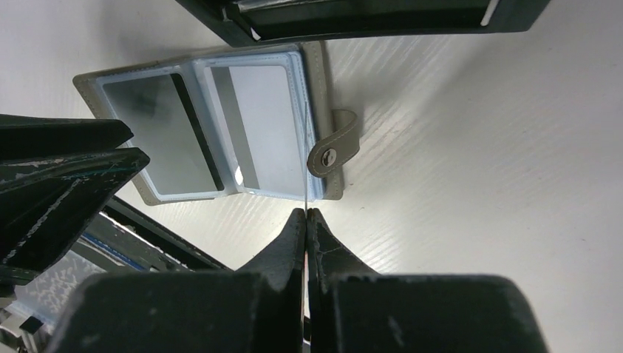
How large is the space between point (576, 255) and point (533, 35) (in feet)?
0.456

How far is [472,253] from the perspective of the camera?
0.709 ft

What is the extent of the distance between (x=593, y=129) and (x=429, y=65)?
0.272 feet

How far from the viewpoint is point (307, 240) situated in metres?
0.104

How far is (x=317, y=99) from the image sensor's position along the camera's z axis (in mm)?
175

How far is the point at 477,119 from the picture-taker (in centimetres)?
16.4

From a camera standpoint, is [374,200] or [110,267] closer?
[374,200]

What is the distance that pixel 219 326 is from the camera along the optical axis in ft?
0.102

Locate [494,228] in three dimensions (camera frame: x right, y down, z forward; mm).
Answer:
(114, 32, 199)

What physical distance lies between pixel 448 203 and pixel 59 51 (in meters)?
0.281

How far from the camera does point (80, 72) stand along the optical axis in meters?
0.224

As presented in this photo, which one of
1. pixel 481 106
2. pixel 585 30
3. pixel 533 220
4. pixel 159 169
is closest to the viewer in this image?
pixel 585 30

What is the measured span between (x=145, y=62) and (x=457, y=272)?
0.844 ft

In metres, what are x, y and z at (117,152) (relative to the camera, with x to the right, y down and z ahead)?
(-0.105, -0.013, 0.171)

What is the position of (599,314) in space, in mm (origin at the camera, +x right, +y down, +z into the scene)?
(193, 92, 214)

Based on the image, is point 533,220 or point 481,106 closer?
point 481,106

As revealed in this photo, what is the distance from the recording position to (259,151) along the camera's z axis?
0.204 meters

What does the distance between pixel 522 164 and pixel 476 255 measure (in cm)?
7.5

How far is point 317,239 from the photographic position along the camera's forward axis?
10.2cm

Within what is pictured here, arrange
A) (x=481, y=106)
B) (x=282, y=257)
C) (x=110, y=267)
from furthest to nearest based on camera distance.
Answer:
(x=110, y=267) → (x=481, y=106) → (x=282, y=257)

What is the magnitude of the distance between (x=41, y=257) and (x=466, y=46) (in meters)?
0.234

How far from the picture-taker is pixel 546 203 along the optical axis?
180 mm
